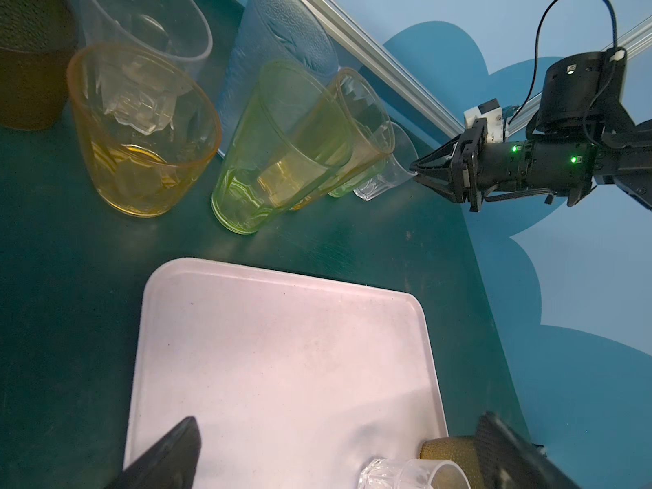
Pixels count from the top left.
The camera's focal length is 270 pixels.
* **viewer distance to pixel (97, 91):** 7.4 inches.
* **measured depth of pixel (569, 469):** 20.2 inches.
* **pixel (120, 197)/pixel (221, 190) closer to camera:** Pixel (120, 197).
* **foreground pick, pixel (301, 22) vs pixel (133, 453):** Pixel (133, 453).
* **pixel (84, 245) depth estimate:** 8.3 inches.
